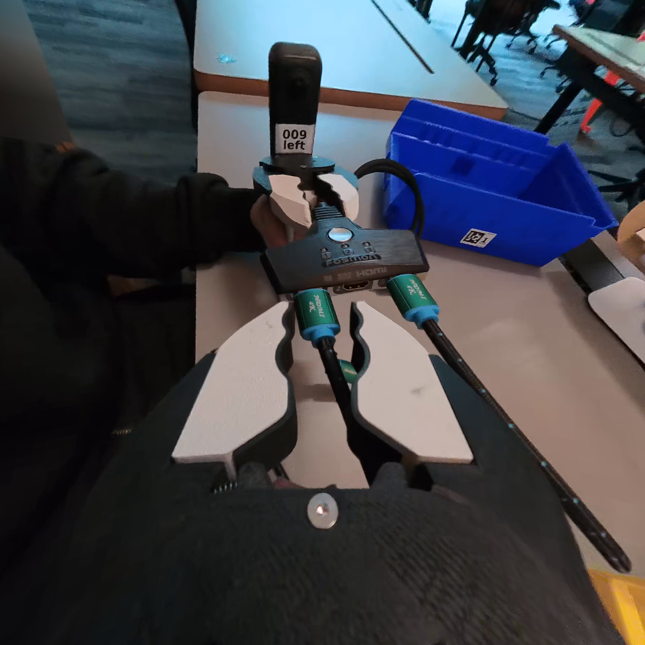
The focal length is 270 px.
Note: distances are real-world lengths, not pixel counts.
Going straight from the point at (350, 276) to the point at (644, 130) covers 6.9 feet.
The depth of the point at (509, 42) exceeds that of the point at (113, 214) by 11.6 feet.
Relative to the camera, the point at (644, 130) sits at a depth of 4.3 feet.
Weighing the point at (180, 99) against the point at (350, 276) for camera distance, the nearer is the point at (350, 276).
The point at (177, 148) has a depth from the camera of 5.2 feet.
